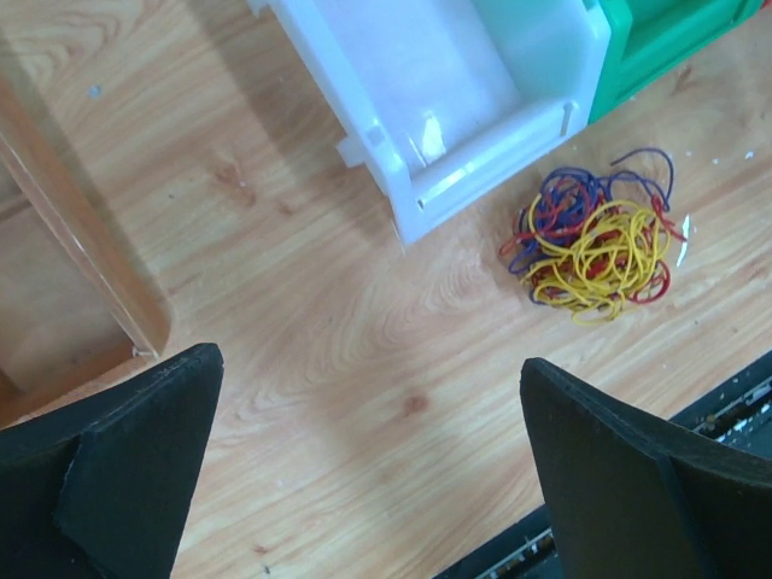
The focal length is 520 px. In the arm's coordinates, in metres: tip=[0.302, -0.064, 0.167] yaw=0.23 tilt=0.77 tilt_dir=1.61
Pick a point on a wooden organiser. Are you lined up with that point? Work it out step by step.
Wooden organiser: at (5, 306)
Going straight down, the gripper lands at: (322, 294)
Gap right in the image: about -0.161 m
Gap up in the image: about -0.004 m
Image right, in the arm's axes = (cos(yaw), sin(yaw)) = (cos(0.23), sin(0.23)) = (0.974, 0.228)
Image up, in the arm's axes = (-sin(yaw), cos(yaw)) = (-0.228, 0.974)
Move = gap right * image right + gap up * image up = -0.161 * (0.974, 0.228) + (-0.004) * (-0.228, 0.974) = (-0.156, -0.041) m
Goal = tip + move = (0.302, -0.064) + (-0.156, -0.041) = (0.146, -0.105) m
Distance to move = sqrt((-0.156)^2 + (-0.041)^2) = 0.161 m
Lined up (within 0.02 m)? 0.161 >= 0.02, so no
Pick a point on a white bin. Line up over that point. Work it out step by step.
White bin: at (456, 79)
Going straight down, the gripper lands at: (322, 294)
Gap right in the image: about 0.074 m
Gap up in the image: about 0.123 m
Image right, in the arm's axes = (cos(yaw), sin(yaw)) = (cos(0.23), sin(0.23)) = (0.974, 0.228)
Image up, in the arm's axes = (-sin(yaw), cos(yaw)) = (-0.228, 0.974)
Move = gap right * image right + gap up * image up = 0.074 * (0.974, 0.228) + 0.123 * (-0.228, 0.974) = (0.044, 0.137) m
Goal = tip + move = (0.302, -0.064) + (0.044, 0.137) = (0.346, 0.073) m
Distance to move = sqrt(0.044^2 + 0.137^2) = 0.144 m
Lined up to begin with (within 0.02 m)? 0.144 >= 0.02, so no
